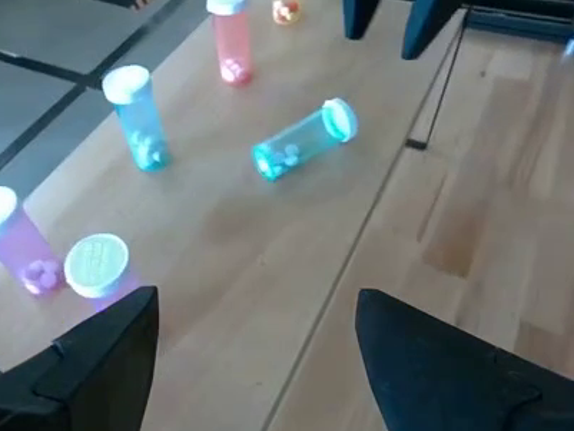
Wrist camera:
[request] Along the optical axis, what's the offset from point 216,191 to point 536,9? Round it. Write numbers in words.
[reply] Thirty-six centimetres
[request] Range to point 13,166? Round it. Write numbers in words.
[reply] One hundred sixty-five centimetres
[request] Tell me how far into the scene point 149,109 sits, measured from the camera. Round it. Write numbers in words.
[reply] Twenty-six centimetres
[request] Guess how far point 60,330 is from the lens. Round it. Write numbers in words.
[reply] Twenty-two centimetres
